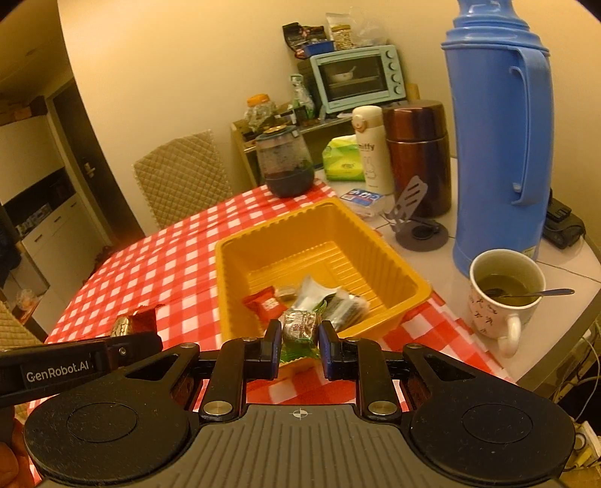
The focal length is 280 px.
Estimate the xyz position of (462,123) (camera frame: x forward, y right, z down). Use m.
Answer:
(0.244, 0.179, -0.150)

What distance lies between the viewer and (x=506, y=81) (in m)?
0.158

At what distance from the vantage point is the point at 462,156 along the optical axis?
0.271 metres

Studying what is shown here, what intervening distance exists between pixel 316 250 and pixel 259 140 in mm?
323

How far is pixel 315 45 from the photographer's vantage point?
98.6 centimetres

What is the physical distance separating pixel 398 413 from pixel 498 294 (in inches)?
10.85

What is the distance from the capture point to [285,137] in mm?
594

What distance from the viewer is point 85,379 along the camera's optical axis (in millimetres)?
89

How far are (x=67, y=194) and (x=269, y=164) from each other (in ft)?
9.912

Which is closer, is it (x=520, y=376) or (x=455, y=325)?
(x=520, y=376)

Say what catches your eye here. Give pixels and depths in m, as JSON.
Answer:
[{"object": "spoon", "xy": [500, 294], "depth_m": 0.247}]

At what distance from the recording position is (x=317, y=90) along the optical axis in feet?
3.687

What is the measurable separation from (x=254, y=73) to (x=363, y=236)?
1.326 m

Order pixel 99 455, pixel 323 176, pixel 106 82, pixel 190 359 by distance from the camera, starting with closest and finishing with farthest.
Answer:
pixel 99 455, pixel 190 359, pixel 323 176, pixel 106 82

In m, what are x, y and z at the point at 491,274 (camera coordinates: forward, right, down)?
(0.269, 0.220, 0.018)

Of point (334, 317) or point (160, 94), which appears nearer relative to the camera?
point (334, 317)

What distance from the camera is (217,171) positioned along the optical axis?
1.259 meters

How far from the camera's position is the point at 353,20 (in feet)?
3.283
